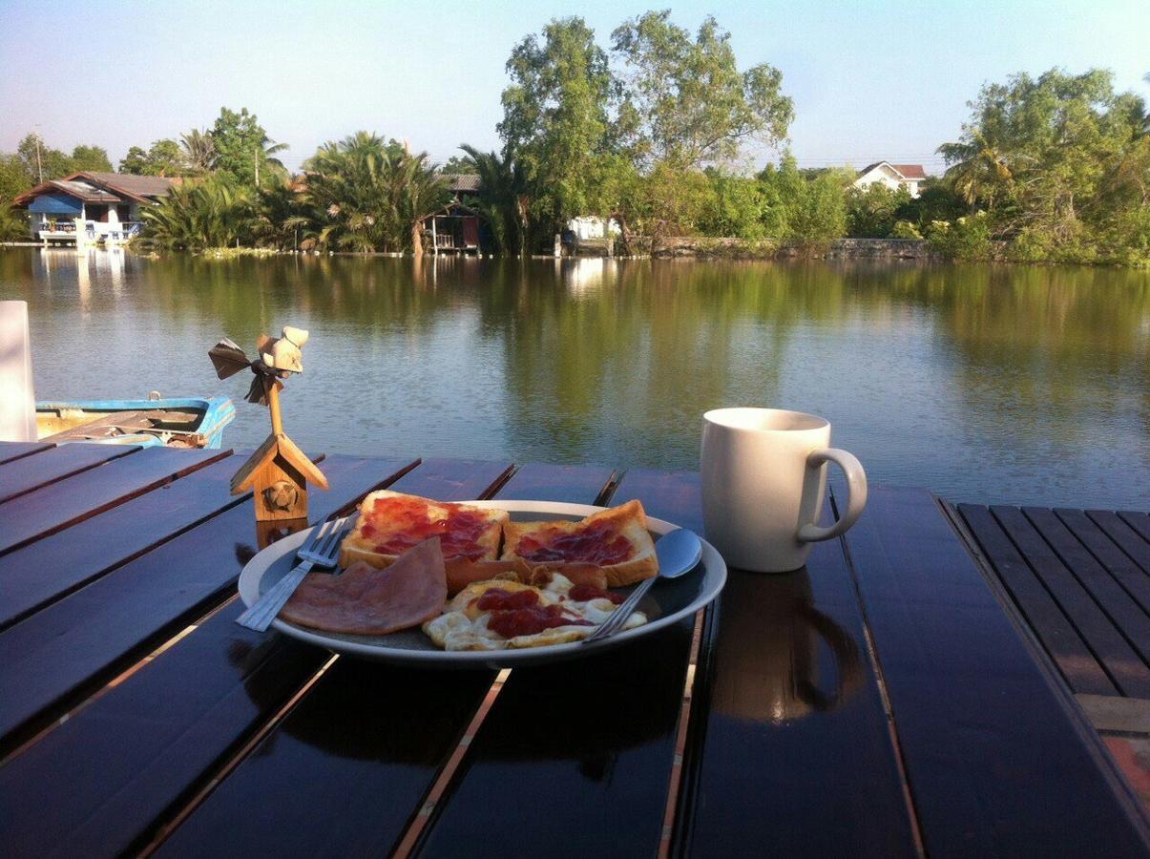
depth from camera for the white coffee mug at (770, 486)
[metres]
Roughly 0.747 metres.

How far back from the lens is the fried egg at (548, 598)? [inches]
Estimated at 26.3 inches.

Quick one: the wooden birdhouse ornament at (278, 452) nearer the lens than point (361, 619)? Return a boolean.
false

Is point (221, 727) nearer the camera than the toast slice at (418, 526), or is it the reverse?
point (221, 727)

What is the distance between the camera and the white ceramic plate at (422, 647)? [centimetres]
That's 62.8 centimetres.

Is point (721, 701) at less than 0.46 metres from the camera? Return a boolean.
false

